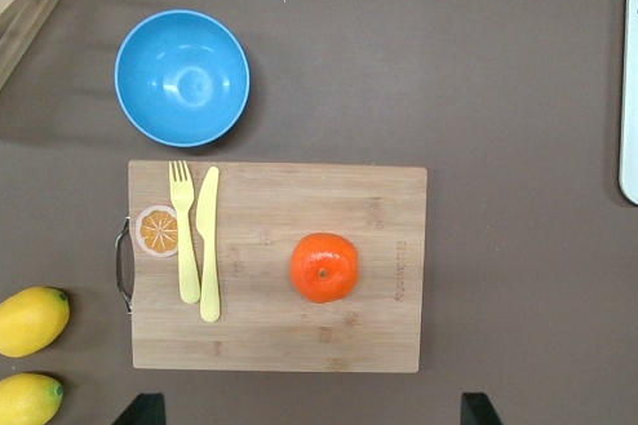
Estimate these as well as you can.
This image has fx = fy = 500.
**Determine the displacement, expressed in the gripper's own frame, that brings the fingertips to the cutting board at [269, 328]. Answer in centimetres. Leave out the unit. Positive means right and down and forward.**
[-7.9, 10.4, 40.1]

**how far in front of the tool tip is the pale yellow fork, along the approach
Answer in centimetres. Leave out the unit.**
38.9

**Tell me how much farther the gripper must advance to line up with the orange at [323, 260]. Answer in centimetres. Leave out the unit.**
34.5

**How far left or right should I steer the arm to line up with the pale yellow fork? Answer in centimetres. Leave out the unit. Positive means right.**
-17.0

